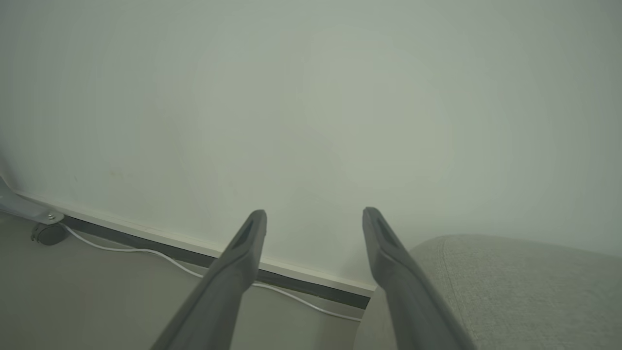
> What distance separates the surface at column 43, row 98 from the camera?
17.9 inches
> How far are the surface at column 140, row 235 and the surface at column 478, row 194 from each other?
28.5 inches
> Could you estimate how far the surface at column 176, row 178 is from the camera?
19.2 inches
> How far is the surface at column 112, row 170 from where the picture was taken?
20.2 inches
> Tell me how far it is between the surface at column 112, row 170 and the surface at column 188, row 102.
10.7 inches
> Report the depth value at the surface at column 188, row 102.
15.8 inches
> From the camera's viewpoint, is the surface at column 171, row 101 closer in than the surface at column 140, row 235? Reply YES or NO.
YES
